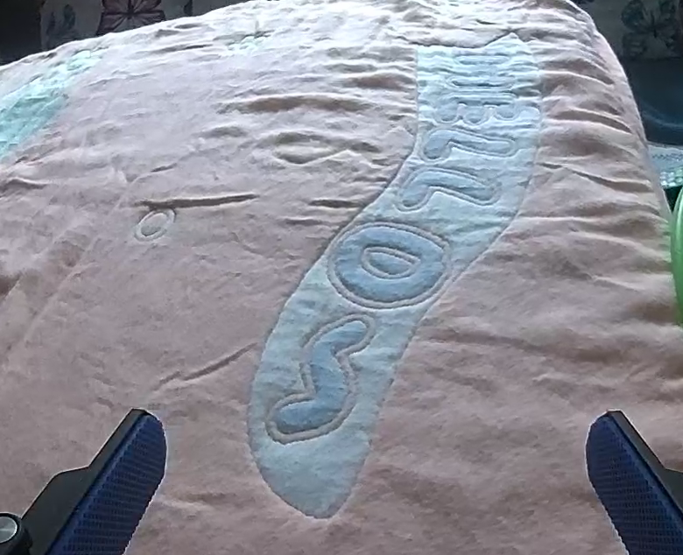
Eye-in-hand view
Seen from the camera, point (325,41) lies at a depth of eighteen inches.
Seen from the camera, point (158,142) lies at a depth of fifteen inches.
Seen from the camera, point (180,154) lies at a depth of fourteen inches.
Seen from the camera, point (296,90) lies at a depth of sixteen inches.
Seen from the camera, point (616,95) lies at a depth of thirteen inches.
Seen from the camera, point (464,144) lies at a depth of thirteen inches.
